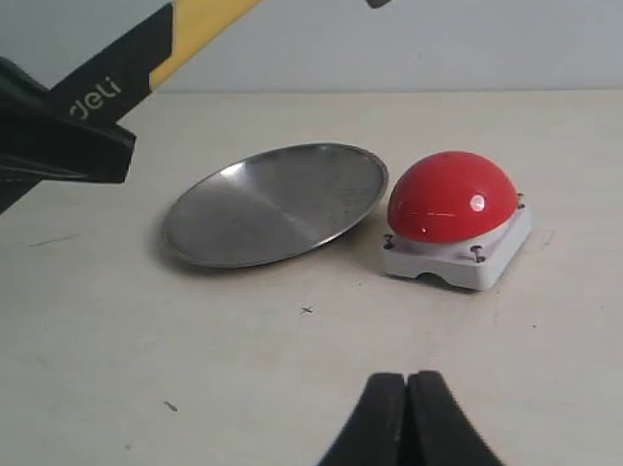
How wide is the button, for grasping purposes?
Best guess: 10.3 cm.
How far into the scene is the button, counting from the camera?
It's about 41.5 cm away.
